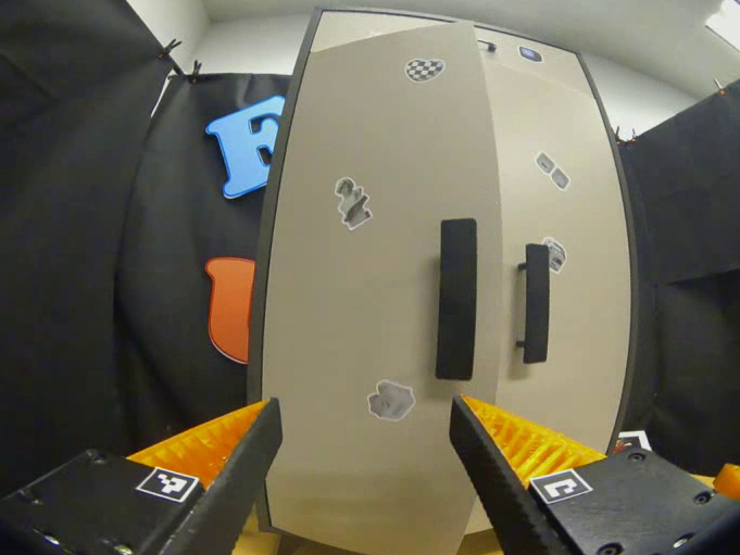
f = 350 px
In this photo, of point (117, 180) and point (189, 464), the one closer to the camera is point (189, 464).
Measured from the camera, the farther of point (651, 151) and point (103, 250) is point (651, 151).
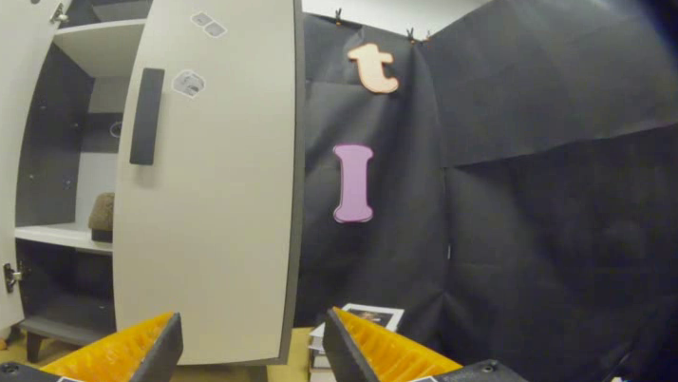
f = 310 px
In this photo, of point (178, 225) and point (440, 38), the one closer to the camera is point (178, 225).
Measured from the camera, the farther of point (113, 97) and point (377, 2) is point (377, 2).
